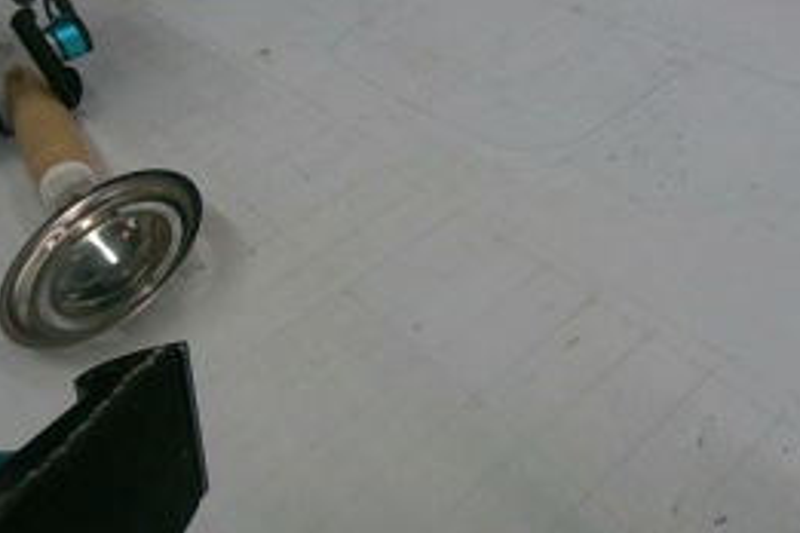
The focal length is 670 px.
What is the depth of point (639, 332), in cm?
18.3
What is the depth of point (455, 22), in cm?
31.0
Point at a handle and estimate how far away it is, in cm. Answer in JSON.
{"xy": [53, 151], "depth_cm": 24.9}
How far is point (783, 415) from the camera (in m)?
0.16
